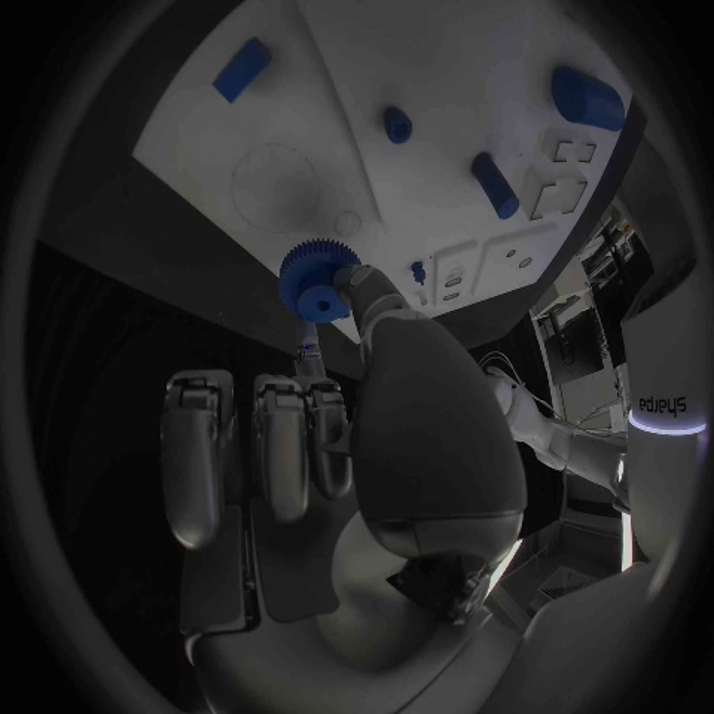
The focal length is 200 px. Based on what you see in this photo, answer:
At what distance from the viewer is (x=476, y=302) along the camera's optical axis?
32.9 cm

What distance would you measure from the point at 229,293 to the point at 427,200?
8.27 inches

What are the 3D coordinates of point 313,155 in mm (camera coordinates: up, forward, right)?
(100, 99, -24)

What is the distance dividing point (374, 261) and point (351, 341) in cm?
19.2

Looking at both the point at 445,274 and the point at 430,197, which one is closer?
the point at 430,197

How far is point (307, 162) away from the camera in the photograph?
0.336 ft

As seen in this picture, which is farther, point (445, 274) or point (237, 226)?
point (445, 274)

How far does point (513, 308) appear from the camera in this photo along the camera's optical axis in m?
0.39

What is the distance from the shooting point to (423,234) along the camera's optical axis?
17.2 centimetres

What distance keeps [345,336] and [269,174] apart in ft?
0.86

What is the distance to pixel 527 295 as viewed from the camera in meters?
0.33

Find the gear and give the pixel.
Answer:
[317,278]

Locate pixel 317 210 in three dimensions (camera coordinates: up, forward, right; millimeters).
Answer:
(89, 136, -26)

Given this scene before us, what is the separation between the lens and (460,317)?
0.38 metres

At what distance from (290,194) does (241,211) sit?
3.9 centimetres

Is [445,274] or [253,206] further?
[445,274]

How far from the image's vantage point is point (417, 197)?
124mm

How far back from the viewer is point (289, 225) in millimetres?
141
